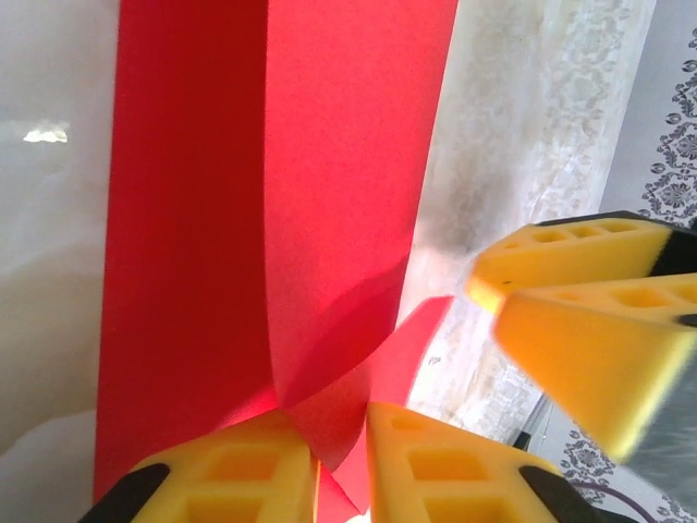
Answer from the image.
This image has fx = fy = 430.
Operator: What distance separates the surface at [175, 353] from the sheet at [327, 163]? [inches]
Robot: 2.0 inches
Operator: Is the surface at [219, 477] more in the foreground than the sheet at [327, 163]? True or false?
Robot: true
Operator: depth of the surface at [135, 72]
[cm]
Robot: 6.0 centimetres
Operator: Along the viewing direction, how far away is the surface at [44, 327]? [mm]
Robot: 61 millimetres
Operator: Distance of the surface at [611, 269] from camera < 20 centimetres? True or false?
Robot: true
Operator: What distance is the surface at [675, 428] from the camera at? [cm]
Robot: 7.9 centimetres
